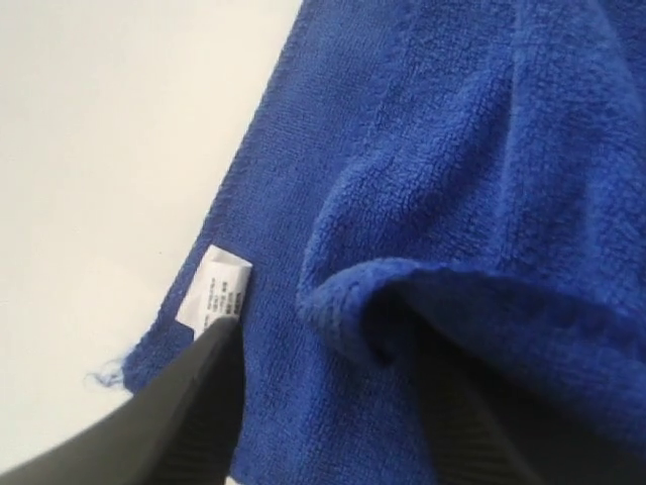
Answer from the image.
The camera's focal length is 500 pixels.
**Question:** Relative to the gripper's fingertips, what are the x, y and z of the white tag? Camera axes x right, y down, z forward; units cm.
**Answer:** -3.0, -1.1, 2.7

